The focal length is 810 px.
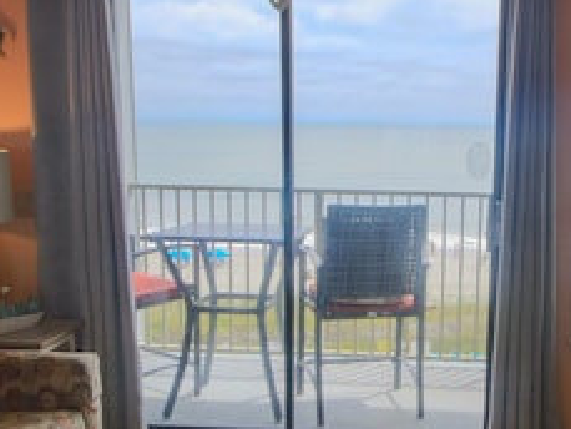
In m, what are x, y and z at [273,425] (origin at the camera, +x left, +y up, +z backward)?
(0.05, -1.06, -4.06)

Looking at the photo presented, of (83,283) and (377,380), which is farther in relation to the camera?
(377,380)

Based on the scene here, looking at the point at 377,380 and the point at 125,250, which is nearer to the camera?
the point at 125,250

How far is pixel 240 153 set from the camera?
4.80 m

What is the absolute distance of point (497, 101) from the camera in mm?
3344

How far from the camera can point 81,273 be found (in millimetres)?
3629

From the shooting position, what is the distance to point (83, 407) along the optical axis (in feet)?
10.1

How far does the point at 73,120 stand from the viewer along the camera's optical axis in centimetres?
358

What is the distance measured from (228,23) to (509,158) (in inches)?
60.5

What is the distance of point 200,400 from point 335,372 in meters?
0.84

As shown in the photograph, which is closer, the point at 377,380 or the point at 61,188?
the point at 61,188

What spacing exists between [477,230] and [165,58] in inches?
79.9

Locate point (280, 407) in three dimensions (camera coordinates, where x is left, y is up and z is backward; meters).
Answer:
(0.02, -1.00, -4.17)

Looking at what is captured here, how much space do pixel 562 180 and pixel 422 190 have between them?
4.96ft

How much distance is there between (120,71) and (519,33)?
1687 mm

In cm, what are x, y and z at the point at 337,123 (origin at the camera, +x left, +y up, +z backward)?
(-28, 46, -421)

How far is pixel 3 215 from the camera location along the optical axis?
345 centimetres

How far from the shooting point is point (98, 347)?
3.65m

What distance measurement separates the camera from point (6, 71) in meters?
3.77

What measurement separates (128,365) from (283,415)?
884 mm

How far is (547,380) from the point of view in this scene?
10.7 ft
